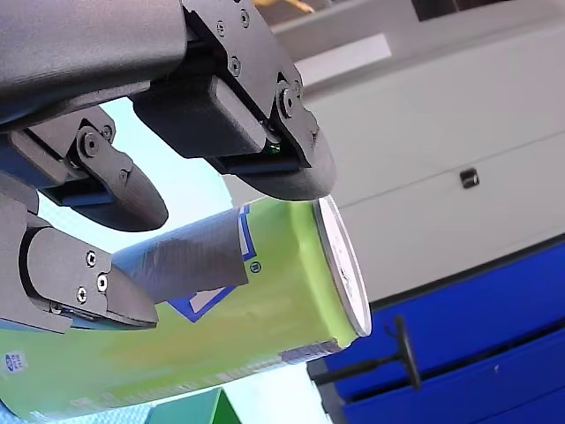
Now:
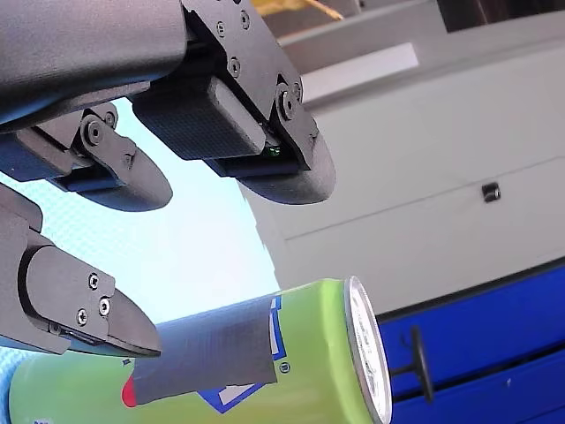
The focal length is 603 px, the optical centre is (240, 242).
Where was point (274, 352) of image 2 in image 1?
[244, 252]
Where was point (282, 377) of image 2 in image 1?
[254, 277]
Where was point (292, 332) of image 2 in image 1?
[261, 231]
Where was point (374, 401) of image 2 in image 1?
[352, 305]
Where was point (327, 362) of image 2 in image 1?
[298, 258]
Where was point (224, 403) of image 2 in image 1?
[196, 310]
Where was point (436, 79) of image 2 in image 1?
[410, 67]
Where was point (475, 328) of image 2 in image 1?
[460, 315]
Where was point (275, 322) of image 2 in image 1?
[244, 224]
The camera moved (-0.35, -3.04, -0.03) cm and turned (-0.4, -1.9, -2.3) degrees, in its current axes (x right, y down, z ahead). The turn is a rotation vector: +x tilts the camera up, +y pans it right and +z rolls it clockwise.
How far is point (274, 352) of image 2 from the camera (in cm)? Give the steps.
Match in image 1: (244, 252)
Lens distortion: small
Without the rotation = (244, 252) rotated by (0.4, 1.9, 2.3) degrees = (264, 248)
Parallax in y = 248 - 352 = -104 px
Pixels from centre = 248 - 242 = 6 px
Depth = (focal length * move down - pixels from centre * move ahead) / parallax = (603 * (-3.04) - 6 * (-0.03)) / (-104) = (-1833.12 - (-0.18)) / (-104) = -1832.94 / (-104) = 17.6 cm
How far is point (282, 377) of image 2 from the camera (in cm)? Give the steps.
Match in image 1: (254, 277)
Lens distortion: small
Without the rotation = (254, 277) rotated by (0.4, 1.9, 2.3) degrees = (273, 274)
Parallax in y = 274 - 377 = -103 px
Pixels from centre = 274 - 242 = 32 px
Depth = (focal length * move down - pixels from centre * move ahead) / parallax = (603 * (-3.04) - 32 * (-0.03)) / (-103) = (-1833.12 - (-0.96)) / (-103) = -1832.16 / (-103) = 17.8 cm
